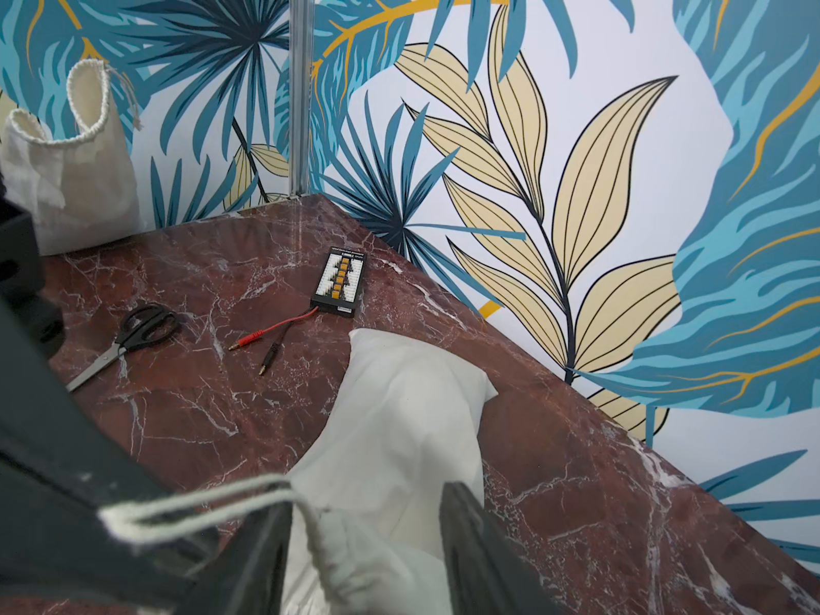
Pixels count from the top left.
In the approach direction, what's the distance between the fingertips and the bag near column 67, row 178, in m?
0.315 m
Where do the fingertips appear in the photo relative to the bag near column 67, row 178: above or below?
below
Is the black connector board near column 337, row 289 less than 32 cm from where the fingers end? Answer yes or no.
no
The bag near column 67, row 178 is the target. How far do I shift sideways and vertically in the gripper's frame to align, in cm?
31.8 cm left and 3.5 cm up
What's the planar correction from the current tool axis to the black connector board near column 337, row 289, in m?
0.047 m left and 0.133 m down
